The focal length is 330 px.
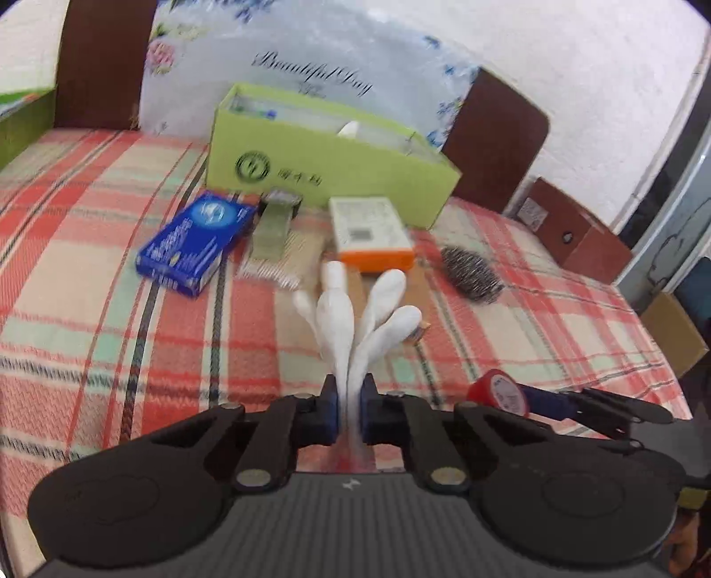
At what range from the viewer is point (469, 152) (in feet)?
1.691

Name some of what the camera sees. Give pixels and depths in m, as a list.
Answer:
- orange-and-white box (371, 231): 0.294 m
- blue box (197, 242): 0.229 m
- brown box (573, 226): 0.511 m
- light green open box (329, 164): 0.317 m
- white glove (337, 326): 0.149 m

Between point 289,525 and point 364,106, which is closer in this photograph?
point 289,525

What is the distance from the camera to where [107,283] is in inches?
7.51

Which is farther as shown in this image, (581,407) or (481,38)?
(481,38)

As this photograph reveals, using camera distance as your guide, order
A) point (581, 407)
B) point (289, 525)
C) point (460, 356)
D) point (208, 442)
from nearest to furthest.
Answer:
1. point (289, 525)
2. point (208, 442)
3. point (581, 407)
4. point (460, 356)

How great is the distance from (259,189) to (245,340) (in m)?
0.183

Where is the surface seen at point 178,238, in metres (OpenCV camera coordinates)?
(-0.131, -0.047, 0.224)

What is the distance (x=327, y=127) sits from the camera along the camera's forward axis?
422 mm

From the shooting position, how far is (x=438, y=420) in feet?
0.276

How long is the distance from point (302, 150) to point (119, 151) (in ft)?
0.794

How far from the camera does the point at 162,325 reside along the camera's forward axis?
190mm

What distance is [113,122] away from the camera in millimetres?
340

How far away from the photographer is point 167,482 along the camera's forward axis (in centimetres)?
5.1

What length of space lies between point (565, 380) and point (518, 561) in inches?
14.12

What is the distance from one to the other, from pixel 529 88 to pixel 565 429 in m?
0.564

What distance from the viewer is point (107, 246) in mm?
210

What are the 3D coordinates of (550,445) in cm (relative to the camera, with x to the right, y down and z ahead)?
(4.7, 3.4, 6.2)
